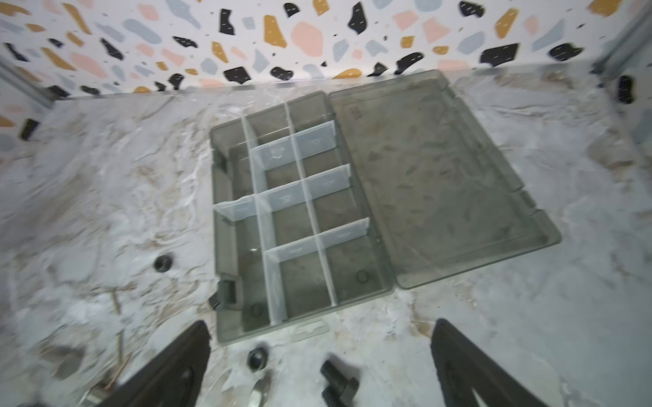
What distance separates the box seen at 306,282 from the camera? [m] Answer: 0.296 m
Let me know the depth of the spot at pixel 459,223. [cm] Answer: 29.4 cm
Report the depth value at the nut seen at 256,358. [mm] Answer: 267 mm
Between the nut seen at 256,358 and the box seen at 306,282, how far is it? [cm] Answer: 9.8 cm
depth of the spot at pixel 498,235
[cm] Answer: 28.0 cm
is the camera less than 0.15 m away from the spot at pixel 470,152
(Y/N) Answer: N
